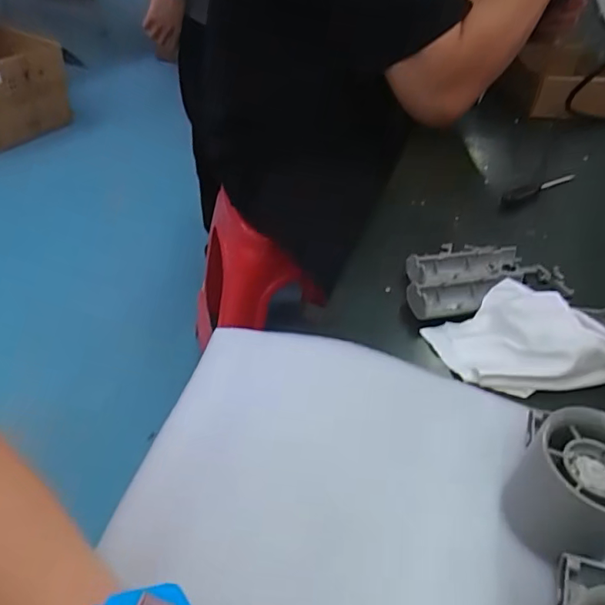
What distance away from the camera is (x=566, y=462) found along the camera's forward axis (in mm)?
254

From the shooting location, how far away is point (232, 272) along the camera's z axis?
3.482 ft

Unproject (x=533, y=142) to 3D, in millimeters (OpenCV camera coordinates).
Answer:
(329, -227, 768)

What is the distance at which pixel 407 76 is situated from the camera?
652 millimetres

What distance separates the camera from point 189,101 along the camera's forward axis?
1.234 m

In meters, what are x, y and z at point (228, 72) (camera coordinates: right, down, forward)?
(-0.146, -0.453, 1.062)

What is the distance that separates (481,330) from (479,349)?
0.059 ft

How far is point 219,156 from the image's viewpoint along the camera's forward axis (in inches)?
51.51

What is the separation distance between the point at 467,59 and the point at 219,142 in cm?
75.4

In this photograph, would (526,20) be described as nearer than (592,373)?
No

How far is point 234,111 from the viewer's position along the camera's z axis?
115.1cm

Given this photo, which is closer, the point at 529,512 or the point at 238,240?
the point at 529,512

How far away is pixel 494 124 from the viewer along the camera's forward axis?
0.769 m

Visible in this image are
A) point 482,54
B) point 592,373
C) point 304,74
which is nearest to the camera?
point 592,373

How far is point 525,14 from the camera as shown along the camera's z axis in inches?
25.39

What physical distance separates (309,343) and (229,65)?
2.776ft

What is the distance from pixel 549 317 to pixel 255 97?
0.863 m

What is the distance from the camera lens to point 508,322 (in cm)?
37.9

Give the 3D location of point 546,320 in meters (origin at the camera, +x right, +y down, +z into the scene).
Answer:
(0.170, 0.013, 0.374)

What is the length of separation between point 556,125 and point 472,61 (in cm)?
20.9

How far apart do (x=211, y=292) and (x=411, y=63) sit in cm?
85.1

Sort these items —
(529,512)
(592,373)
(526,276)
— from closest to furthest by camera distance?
1. (529,512)
2. (592,373)
3. (526,276)

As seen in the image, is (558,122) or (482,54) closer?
(482,54)
